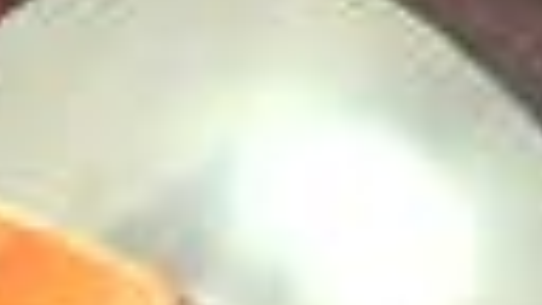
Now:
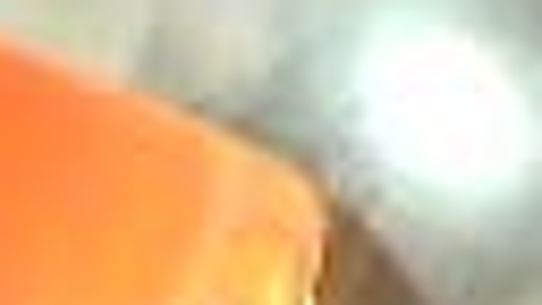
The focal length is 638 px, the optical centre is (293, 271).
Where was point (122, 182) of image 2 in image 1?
[75, 284]
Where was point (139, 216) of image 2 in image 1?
[82, 299]
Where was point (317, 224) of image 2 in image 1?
out of view
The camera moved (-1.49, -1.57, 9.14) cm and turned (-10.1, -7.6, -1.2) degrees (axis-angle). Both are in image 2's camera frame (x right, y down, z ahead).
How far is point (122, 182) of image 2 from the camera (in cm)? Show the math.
Match in image 1: (75, 284)
Lens distortion: too large to triangulate
Depth by eye ≈ 6.7 cm
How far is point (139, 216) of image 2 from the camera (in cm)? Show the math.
Match in image 1: (82, 299)
Lens distortion: too large to triangulate
Depth by eye ≈ 6.9 cm
